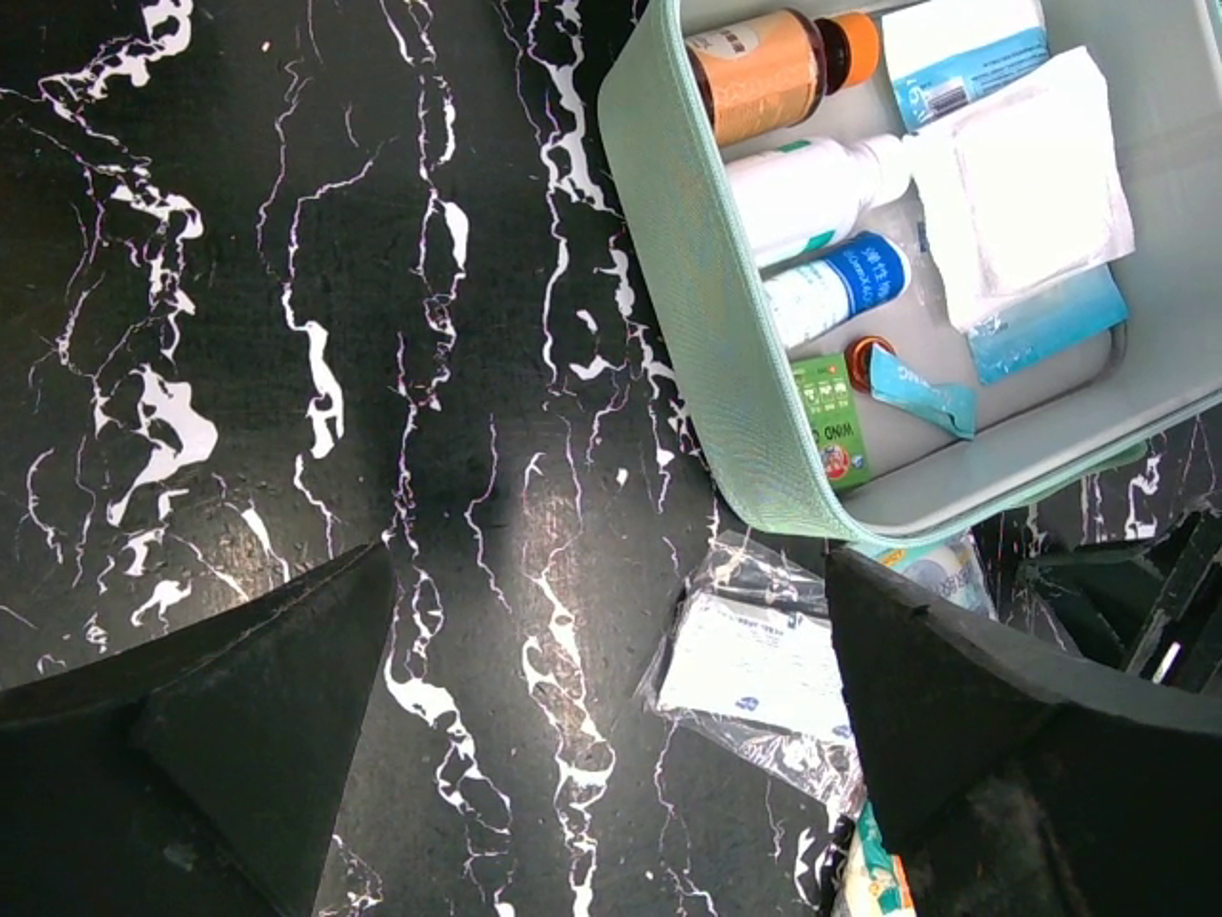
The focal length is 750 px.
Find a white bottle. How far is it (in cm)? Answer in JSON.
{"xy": [804, 191], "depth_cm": 29.2}
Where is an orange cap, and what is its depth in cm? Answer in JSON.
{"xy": [854, 29], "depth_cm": 30.5}
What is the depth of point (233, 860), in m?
0.088
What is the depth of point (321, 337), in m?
0.287
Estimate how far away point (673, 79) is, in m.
0.246
